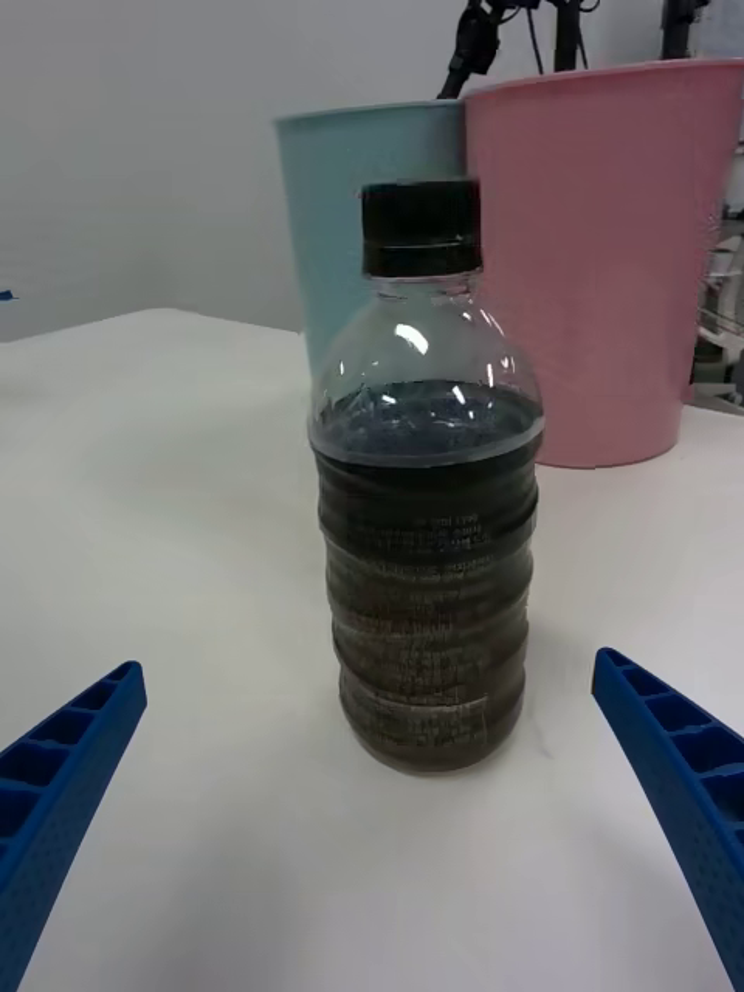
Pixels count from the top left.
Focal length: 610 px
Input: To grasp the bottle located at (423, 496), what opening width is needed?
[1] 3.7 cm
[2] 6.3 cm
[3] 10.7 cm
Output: [2] 6.3 cm
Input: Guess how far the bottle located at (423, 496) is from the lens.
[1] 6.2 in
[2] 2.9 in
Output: [1] 6.2 in
